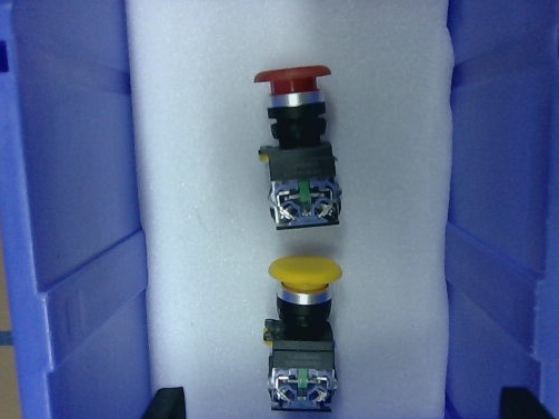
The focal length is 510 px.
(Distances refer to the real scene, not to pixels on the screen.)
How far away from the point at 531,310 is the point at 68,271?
18.8 cm

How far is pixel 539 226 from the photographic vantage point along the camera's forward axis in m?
0.195

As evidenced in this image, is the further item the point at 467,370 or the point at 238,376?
the point at 238,376

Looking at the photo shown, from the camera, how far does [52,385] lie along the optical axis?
0.203 meters

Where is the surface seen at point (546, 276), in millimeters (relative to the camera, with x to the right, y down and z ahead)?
(103, 26, 192)

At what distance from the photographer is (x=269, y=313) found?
0.302 m

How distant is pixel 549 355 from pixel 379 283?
0.366 feet

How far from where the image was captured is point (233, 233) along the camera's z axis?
0.971ft

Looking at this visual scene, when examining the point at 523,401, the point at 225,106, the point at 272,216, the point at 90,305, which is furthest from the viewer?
the point at 225,106

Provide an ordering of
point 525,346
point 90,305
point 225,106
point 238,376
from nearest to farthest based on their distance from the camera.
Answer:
point 525,346 → point 90,305 → point 225,106 → point 238,376

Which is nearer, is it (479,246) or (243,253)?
(479,246)

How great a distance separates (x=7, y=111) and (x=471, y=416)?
25.9 centimetres

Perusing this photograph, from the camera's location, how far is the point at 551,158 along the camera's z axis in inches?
7.33

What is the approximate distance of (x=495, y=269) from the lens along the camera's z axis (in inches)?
9.09

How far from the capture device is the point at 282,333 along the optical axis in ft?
0.924

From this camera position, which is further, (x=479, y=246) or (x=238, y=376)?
(x=238, y=376)

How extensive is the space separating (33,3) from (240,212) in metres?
0.144

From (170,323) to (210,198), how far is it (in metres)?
0.079

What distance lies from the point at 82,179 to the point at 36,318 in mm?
64

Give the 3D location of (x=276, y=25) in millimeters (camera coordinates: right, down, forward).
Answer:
(-2, -99, 277)

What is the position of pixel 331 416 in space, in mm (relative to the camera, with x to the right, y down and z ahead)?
(32, 126, 311)

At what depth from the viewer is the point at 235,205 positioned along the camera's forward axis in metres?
0.294

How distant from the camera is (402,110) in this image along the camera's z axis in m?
0.280
